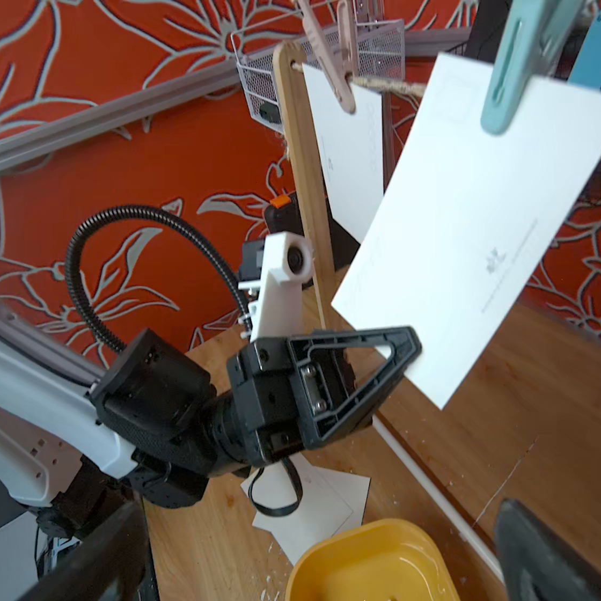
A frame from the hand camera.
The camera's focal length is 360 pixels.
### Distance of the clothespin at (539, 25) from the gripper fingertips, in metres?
0.172m

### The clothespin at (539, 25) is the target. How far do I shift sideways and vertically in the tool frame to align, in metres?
right: 0.078m; up: 0.117m

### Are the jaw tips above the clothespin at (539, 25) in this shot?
no

